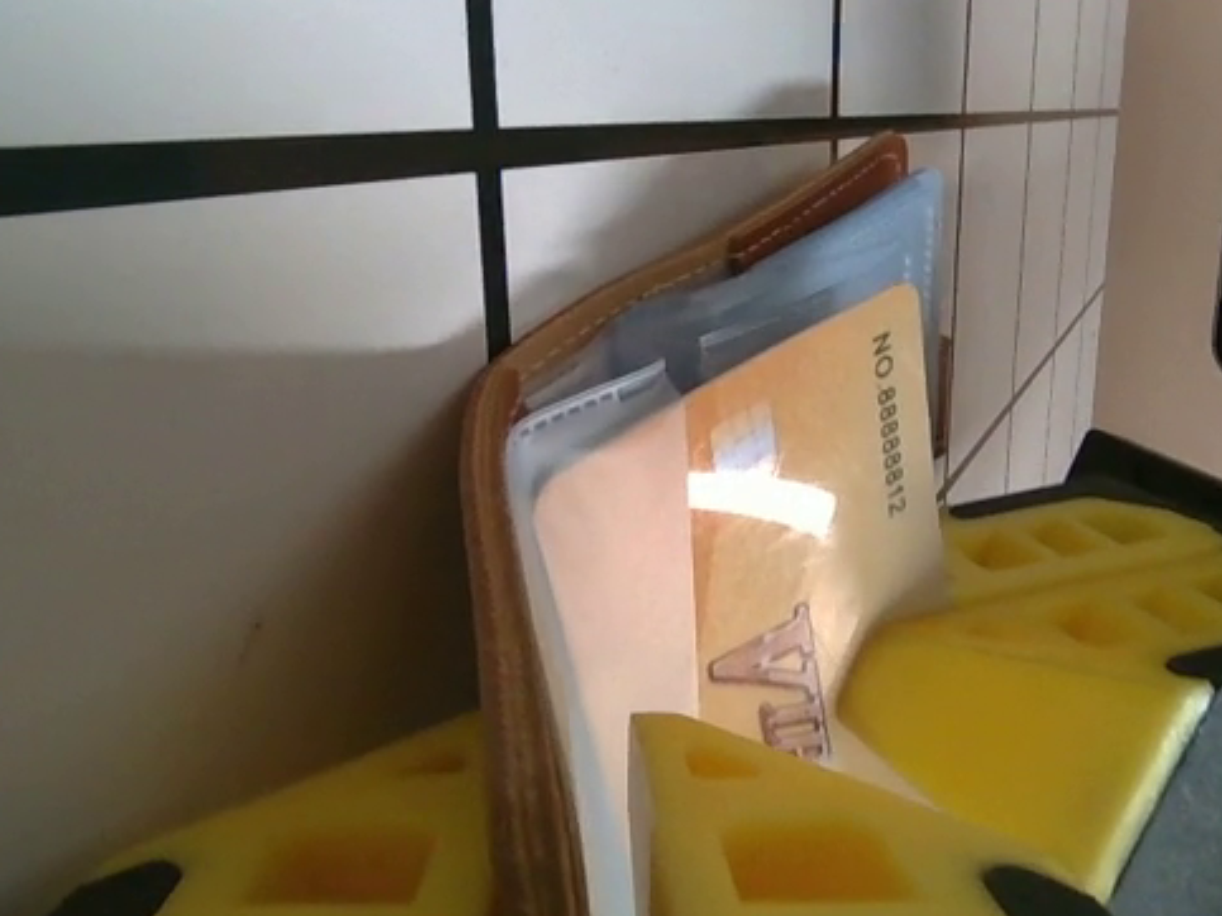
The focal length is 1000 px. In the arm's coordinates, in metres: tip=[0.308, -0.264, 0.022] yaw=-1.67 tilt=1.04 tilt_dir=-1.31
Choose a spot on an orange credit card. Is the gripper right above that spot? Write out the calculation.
Orange credit card: at (772, 514)
Going straight down, the gripper lands at: (578, 757)
Offset right in the picture ≈ 0.031 m
Offset up in the picture ≈ 0.017 m
Picture right, in the arm's axes = (cos(yaw), sin(yaw)) = (cos(-1.67), sin(-1.67)) = (-0.099, -0.995)
Picture up, in the arm's axes = (-sin(yaw), cos(yaw)) = (0.995, -0.099)
Move = offset right × picture right + offset up × picture up = 0.031 × (-0.099, -0.995) + 0.017 × (0.995, -0.099) = (0.014, -0.033) m
New position = tip + move = (0.308, -0.264) + (0.014, -0.033) = (0.322, -0.297) m
Distance to move = √(0.014² + (-0.033)²) = 0.036 m
Lined up (within 0.02 m)? 0.036 ≥ 0.02, so no
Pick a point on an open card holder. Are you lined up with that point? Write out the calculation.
Open card holder: at (499, 540)
Going straight down, the gripper lands at: (578, 757)
Offset right in the picture ≈ -0.008 m
Offset up in the picture ≈ 0.022 m
Picture right, in the arm's axes = (cos(yaw), sin(yaw)) = (cos(-1.67), sin(-1.67)) = (-0.099, -0.995)
Picture up, in the arm's axes = (-sin(yaw), cos(yaw)) = (0.995, -0.099)
Move = offset right × picture right + offset up × picture up = -0.008 × (-0.099, -0.995) + 0.022 × (0.995, -0.099) = (0.023, 0.006) m
New position = tip + move = (0.308, -0.264) + (0.023, 0.006) = (0.331, -0.258) m
Distance to move = √(0.023² + 0.006²) = 0.024 m
Lined up (within 0.02 m)? 0.024 ≥ 0.02, so no
